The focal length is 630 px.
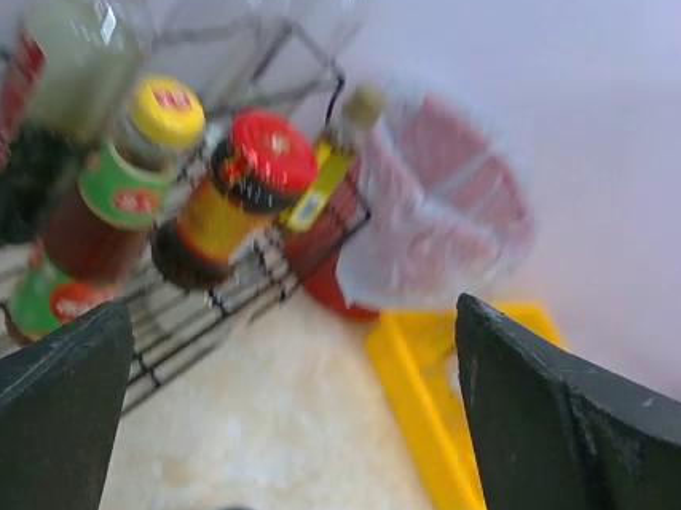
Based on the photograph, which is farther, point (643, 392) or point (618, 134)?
point (618, 134)

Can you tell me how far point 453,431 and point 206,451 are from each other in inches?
12.96

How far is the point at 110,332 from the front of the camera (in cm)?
12.9

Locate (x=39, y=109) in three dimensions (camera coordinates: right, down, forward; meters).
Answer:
(-0.159, -0.077, 0.313)

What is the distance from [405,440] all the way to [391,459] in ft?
0.118

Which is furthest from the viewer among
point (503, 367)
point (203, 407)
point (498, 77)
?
point (498, 77)

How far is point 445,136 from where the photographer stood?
80.0 cm

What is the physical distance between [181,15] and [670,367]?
98.1cm

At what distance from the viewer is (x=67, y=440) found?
10.6cm

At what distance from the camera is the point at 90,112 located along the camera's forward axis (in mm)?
321

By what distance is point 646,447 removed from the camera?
7.1 cm

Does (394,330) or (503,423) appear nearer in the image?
(503,423)

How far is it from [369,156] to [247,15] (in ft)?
0.853

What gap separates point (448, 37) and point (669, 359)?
0.653 meters

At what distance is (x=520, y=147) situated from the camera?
0.836 metres

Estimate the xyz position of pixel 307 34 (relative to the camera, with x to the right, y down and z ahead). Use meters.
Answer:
(-0.028, -0.181, 0.503)

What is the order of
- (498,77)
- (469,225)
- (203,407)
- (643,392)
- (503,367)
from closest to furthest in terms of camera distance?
(643,392)
(503,367)
(203,407)
(469,225)
(498,77)

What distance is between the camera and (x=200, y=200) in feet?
1.353

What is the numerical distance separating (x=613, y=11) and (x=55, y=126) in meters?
0.638

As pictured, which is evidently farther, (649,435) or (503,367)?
(503,367)

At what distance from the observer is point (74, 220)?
11.45 inches

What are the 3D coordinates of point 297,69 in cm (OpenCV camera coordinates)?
(-3.7, -15.9, 52.6)

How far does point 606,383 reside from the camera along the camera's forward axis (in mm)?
97
